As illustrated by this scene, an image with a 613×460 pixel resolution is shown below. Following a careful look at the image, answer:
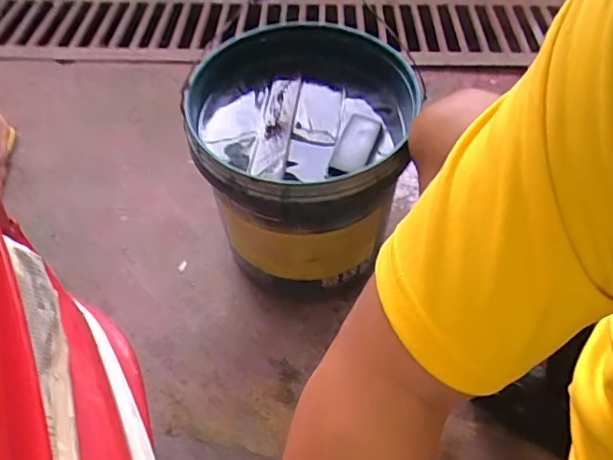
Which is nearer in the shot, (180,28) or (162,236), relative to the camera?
(162,236)

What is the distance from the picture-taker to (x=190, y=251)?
0.964 metres

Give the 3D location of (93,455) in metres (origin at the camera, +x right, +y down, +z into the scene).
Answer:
(-0.197, 0.209, 0.508)

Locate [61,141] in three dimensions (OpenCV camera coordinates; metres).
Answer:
(-0.532, -0.191, 1.191)

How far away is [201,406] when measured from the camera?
0.799 meters

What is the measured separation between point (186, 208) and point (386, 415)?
0.782m

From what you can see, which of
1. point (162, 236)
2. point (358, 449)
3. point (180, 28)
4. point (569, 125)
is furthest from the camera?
point (180, 28)

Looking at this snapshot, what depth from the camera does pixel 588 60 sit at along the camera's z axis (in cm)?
23.4

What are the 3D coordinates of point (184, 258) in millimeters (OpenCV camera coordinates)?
(-213, 50, 958)

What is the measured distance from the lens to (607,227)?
0.802 feet

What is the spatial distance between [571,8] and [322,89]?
57.9 cm

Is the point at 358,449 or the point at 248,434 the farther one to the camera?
the point at 248,434

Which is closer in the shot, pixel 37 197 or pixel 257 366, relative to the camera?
pixel 257 366

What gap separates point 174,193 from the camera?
1.047 m

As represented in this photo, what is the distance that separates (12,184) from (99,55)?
449 millimetres

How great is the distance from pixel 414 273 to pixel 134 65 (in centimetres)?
121.6

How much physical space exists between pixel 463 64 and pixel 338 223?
2.553 ft

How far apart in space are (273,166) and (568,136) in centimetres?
49.7

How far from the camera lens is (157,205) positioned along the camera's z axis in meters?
1.039

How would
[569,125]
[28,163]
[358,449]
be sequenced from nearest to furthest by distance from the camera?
[569,125] → [358,449] → [28,163]

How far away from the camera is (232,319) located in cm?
87.4

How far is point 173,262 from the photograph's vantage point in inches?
37.65

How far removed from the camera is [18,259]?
1.519ft
